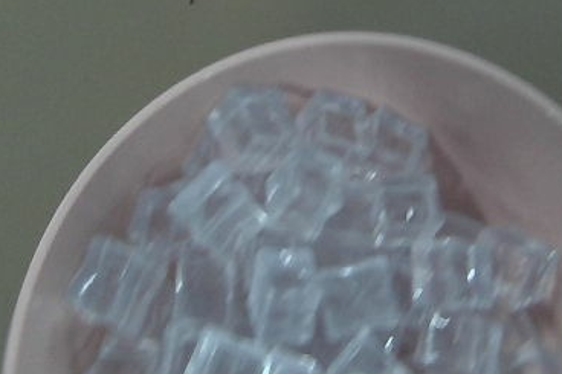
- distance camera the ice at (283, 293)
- 23.7 cm
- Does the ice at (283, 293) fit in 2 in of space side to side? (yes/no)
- yes
